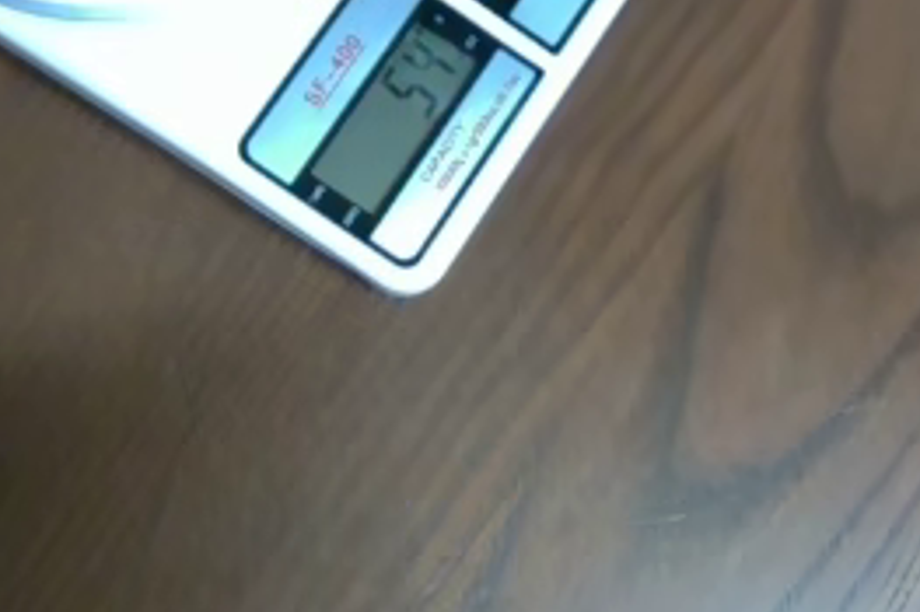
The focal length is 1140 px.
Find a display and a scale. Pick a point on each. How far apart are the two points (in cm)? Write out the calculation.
Display: pixel (386, 127), depth ≈ 30.0 cm
Scale: pixel (330, 22), depth ≈ 30.1 cm
Offset in the image plane ≈ 3.2 cm
Depth offset = 30.1 - 30.0 = 0.1 cm
Total distance = √(offset in the image plane² + depth offset²) = √(3.2² + 0.1²) = 3.2 cm
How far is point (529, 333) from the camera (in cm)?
31.2
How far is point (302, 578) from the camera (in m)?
0.298
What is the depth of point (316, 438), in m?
0.304
